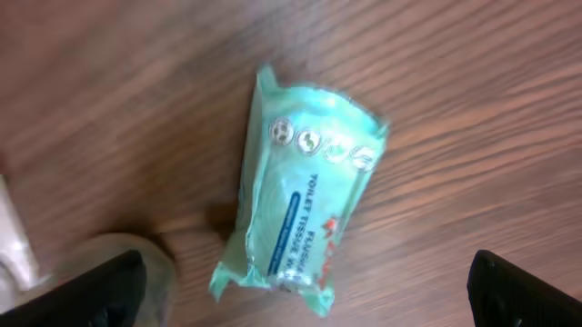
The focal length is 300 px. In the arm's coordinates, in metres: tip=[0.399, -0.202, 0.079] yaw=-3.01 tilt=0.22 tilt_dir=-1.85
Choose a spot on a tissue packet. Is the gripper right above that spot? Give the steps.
Tissue packet: pixel (305, 192)
Spot straight below the gripper: (281, 206)
Gap right in the picture: about 0.012 m
Gap up in the picture: about 0.006 m
Picture right, in the arm's axes = (cos(yaw), sin(yaw)) = (cos(-3.01), sin(-3.01)) = (-0.991, -0.131)
Picture up, in the arm's axes = (-sin(yaw), cos(yaw)) = (0.131, -0.991)
Move = gap right * picture right + gap up * picture up = 0.012 * (-0.991, -0.131) + 0.006 * (0.131, -0.991) = (-0.011, -0.008) m
Goal = tip + move = (0.399, -0.202) + (-0.011, -0.008) = (0.388, -0.210) m
Distance to move = sqrt((-0.011)^2 + (-0.008)^2) = 0.014 m
Lined up (within 0.02 m)? 0.014 < 0.02, so yes
